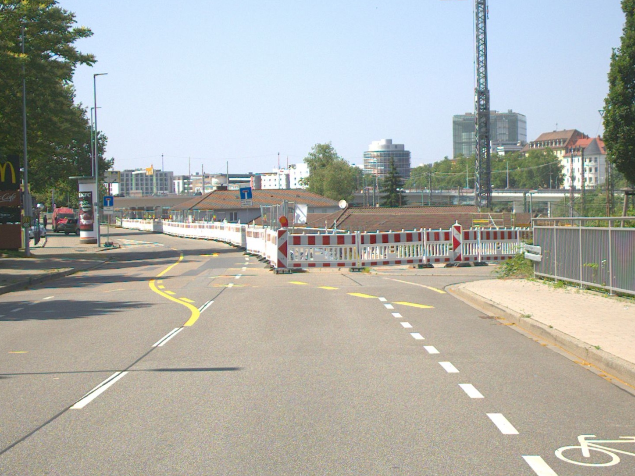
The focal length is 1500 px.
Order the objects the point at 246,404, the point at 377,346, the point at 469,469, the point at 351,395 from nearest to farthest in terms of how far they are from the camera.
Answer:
1. the point at 469,469
2. the point at 246,404
3. the point at 351,395
4. the point at 377,346

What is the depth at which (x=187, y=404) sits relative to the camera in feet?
41.0

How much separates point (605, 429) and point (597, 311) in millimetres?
10656

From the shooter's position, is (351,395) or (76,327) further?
(76,327)

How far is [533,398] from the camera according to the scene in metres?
12.6

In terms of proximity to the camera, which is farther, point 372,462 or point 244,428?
point 244,428

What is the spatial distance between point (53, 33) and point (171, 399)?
56.8 m

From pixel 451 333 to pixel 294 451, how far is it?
997 centimetres

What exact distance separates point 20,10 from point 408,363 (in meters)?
53.6

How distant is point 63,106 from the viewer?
6732 centimetres

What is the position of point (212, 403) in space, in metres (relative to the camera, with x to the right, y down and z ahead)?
(-0.87, 1.37, 12.53)

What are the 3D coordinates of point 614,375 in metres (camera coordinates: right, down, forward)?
(2.91, 1.34, 14.72)

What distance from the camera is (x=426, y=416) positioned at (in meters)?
11.7

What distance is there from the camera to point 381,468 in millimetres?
9232

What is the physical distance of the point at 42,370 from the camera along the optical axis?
1563 cm

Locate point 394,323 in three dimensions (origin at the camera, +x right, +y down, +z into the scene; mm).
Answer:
(1101, 1222, 21616)

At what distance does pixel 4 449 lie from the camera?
1003 cm

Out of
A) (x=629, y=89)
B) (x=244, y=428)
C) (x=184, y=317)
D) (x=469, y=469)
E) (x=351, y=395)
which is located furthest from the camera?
(x=629, y=89)

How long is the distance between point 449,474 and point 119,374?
6.58m

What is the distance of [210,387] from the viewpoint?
13.6 metres

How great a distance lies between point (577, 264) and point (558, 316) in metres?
8.41

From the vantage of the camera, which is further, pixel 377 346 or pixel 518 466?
pixel 377 346

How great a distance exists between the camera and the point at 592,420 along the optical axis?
1138cm
